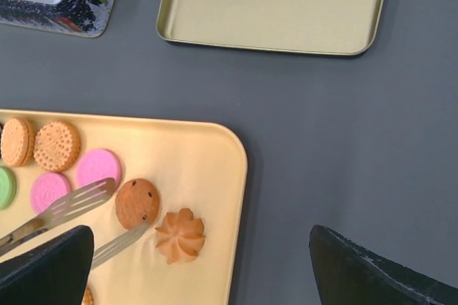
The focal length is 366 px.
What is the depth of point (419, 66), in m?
0.254
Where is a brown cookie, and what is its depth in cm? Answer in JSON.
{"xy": [138, 202], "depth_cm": 30.4}
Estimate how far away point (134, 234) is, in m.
0.309
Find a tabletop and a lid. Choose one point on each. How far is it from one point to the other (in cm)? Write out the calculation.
Tabletop: pixel (359, 144), depth ~ 26.2 cm
Lid: pixel (275, 0), depth ~ 29.3 cm
Gap in the image plane ~ 13.2 cm
Depth gap = 29.3 - 26.2 = 3.1 cm
Straight-line distance = sqrt(gap in the image plane**2 + depth gap**2) = sqrt(13.2**2 + 3.1**2) = 13.6 cm
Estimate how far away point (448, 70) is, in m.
0.248
